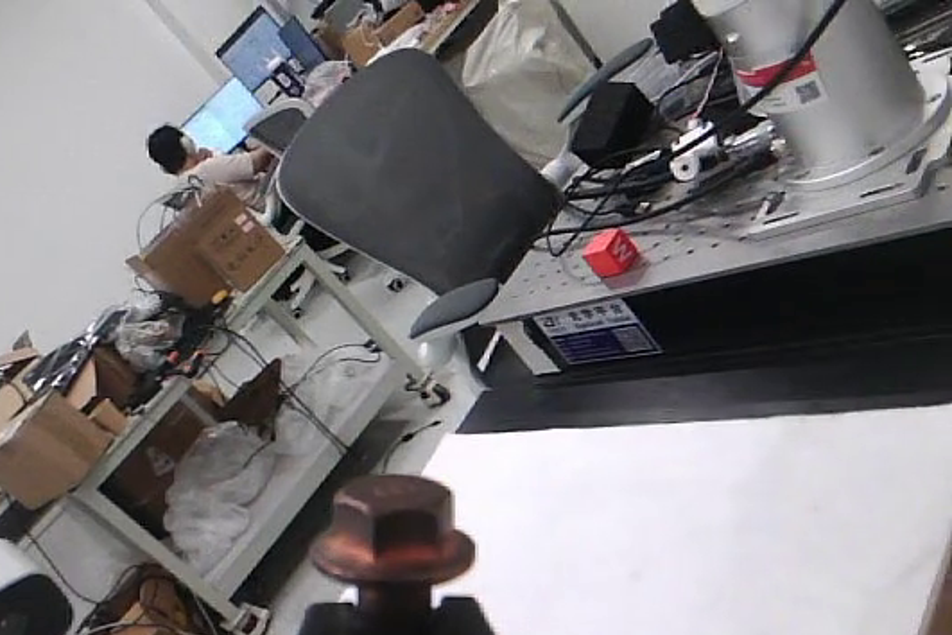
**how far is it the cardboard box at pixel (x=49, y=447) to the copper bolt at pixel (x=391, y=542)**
214.2 centimetres

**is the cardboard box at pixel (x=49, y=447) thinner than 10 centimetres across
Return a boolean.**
false

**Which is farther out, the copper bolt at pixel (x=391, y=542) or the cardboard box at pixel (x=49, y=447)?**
the cardboard box

